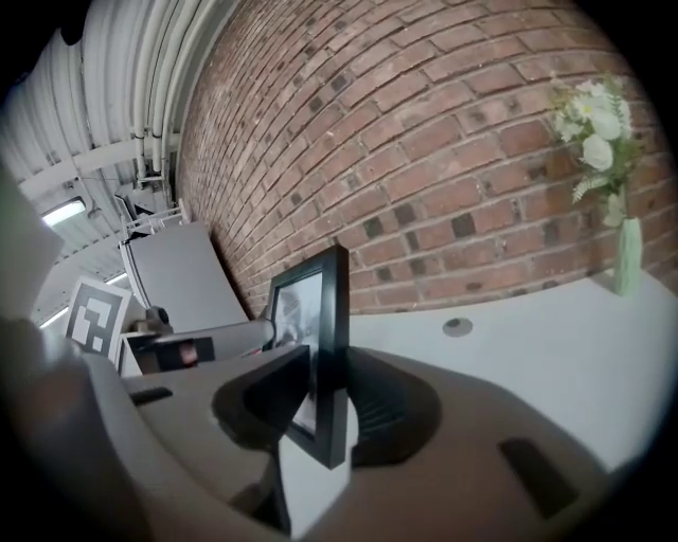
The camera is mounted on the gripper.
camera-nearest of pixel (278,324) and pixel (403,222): pixel (278,324)
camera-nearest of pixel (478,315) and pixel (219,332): pixel (219,332)
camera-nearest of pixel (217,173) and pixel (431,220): pixel (431,220)
